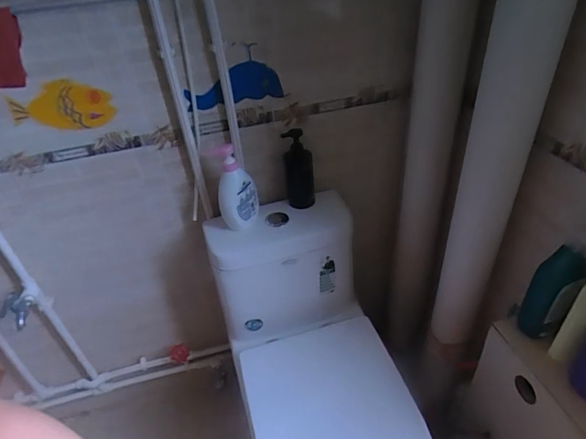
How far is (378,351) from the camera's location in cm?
92.7

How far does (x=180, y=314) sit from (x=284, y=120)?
620 millimetres

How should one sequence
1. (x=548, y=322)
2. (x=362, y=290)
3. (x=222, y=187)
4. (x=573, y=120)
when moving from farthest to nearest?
(x=362, y=290), (x=222, y=187), (x=548, y=322), (x=573, y=120)

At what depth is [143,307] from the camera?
3.596 feet

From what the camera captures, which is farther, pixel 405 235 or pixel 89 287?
pixel 405 235

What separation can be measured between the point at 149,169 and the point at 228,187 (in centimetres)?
19.1

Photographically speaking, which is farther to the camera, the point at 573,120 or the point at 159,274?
the point at 159,274

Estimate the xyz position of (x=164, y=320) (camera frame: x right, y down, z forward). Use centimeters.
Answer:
(-36.6, 28.9, 114.3)

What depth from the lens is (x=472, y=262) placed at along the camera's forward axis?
0.972 m

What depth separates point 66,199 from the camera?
0.874 meters

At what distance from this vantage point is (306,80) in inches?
40.50

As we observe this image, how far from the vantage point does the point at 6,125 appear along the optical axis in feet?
2.486

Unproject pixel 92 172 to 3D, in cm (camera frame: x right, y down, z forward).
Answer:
(-43.1, -10.1, 86.1)

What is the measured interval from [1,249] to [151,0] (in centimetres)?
63.1

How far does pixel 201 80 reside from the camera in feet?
2.614

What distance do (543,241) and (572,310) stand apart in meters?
0.147

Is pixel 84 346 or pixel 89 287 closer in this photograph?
pixel 89 287

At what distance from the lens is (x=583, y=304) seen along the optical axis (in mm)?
653

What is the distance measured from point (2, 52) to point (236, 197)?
0.460 meters

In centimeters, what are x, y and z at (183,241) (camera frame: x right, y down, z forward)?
(-28.2, 5.6, 103.4)

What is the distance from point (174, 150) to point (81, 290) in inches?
17.22

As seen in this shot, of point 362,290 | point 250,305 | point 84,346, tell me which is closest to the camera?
point 250,305

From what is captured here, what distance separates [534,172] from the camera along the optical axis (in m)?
0.767
